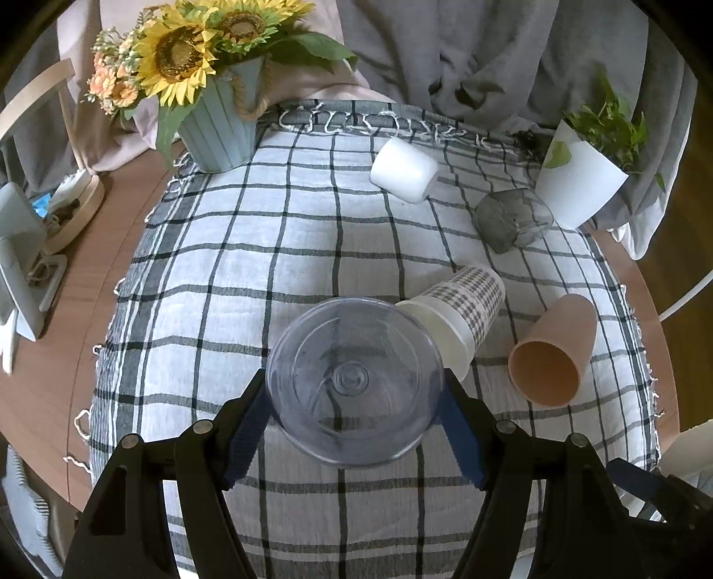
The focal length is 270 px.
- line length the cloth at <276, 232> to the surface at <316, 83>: 11.8 inches
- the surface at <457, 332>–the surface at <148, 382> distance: 9.8 inches
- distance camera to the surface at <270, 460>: 6.7 inches
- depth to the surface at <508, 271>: 10.9 inches
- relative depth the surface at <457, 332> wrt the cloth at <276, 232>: -4.4 inches
